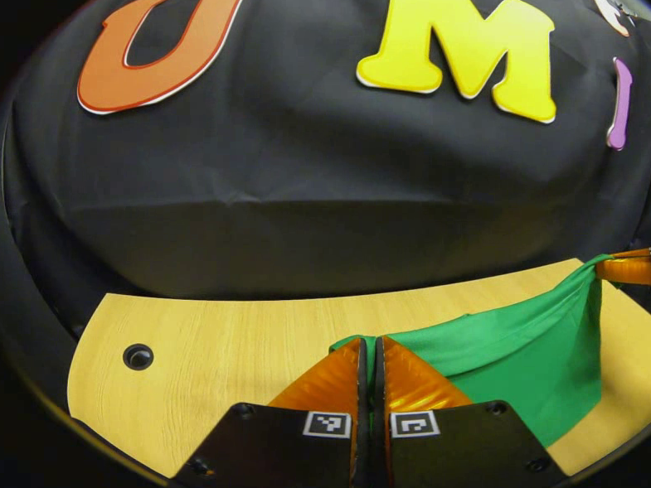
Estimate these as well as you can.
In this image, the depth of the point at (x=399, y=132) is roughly 279 millimeters.
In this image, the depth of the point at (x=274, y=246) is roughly 341 millimeters.
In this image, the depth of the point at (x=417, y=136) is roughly 281 millimeters.
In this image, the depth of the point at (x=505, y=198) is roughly 336 millimeters.
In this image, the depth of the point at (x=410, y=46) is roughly 221 millimeters.
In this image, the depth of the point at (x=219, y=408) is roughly 216 millimeters.
